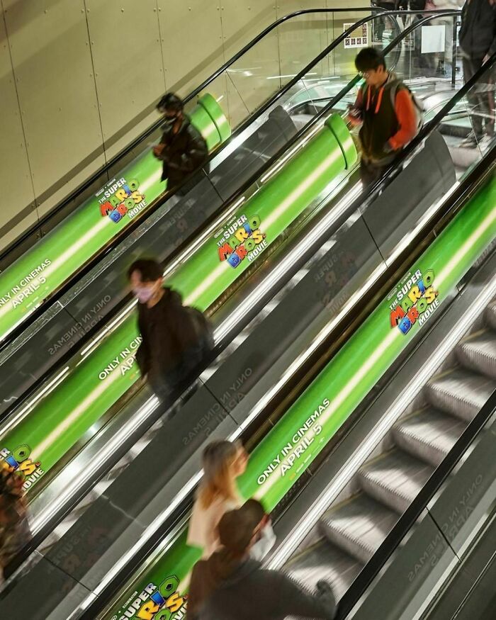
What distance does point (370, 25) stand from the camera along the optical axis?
8633mm

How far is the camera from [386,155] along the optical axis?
4.90 metres

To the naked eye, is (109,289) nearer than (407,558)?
No

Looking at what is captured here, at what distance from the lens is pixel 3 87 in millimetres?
7281

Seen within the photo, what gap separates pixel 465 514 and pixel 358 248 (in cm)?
194

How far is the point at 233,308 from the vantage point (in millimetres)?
5137

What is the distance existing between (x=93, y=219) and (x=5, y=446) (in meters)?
3.03

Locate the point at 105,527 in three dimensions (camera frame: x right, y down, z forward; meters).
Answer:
(-0.72, 1.11, 3.67)

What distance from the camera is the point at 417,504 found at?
2.77m

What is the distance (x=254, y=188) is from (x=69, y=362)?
6.72 ft

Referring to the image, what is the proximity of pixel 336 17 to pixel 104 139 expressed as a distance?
3616 millimetres

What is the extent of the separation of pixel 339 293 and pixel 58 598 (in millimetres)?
2311

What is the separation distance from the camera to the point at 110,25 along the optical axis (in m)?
7.87

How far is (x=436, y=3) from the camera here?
10086 mm

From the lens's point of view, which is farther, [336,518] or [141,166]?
[141,166]

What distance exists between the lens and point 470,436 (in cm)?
289

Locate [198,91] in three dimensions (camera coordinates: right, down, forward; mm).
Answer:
(-533, -2326, 7672)

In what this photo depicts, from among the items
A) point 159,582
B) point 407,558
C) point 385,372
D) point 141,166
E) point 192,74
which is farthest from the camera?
point 192,74

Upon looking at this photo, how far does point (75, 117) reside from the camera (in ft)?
25.7

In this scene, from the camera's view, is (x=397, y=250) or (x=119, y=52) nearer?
(x=397, y=250)

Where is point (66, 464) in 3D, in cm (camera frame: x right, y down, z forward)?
(-112, 96, 446)

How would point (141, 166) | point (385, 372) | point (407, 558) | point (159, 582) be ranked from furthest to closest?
point (141, 166)
point (385, 372)
point (159, 582)
point (407, 558)

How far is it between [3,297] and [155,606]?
3.70 metres
